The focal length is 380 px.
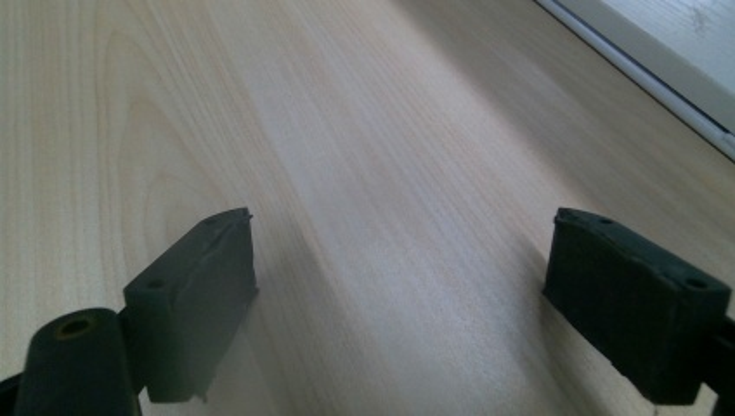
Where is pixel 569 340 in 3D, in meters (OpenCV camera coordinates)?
(0.052, 0.034, 0.095)

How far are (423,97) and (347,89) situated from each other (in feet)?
0.092

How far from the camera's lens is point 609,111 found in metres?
0.132

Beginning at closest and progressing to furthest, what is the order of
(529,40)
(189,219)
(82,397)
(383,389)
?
(82,397), (383,389), (189,219), (529,40)

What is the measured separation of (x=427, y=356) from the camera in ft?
0.309

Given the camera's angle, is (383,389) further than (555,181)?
No

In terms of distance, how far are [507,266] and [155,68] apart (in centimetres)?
14.6

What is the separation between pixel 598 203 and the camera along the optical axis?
114 millimetres

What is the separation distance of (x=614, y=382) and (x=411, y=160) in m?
0.080

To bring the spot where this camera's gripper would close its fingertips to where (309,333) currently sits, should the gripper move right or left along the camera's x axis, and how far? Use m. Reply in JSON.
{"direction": "left", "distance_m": 0.024}

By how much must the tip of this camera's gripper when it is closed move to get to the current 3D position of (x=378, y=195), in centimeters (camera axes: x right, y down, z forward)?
(-0.5, -1.0, 0.5)

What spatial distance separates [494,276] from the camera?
4.09 inches

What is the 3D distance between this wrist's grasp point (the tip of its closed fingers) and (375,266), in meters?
0.014

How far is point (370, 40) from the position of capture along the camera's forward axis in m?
0.152

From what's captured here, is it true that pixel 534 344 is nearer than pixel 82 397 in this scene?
No

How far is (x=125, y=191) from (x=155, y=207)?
0.041 ft

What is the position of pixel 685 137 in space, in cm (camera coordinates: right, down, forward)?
(10.8, -2.4, 12.6)

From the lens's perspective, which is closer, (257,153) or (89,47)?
(257,153)

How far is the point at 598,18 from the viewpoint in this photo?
0.141m

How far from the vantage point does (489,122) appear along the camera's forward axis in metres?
0.131

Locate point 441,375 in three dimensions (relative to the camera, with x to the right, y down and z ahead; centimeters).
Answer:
(1.8, 4.1, 9.2)

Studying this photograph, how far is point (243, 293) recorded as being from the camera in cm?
8.7

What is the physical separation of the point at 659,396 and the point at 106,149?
0.521ft

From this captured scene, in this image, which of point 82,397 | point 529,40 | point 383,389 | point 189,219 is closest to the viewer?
point 82,397

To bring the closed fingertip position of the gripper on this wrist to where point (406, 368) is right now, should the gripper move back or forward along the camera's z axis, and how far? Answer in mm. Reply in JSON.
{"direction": "back", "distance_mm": 20}

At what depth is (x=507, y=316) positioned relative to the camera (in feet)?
0.323
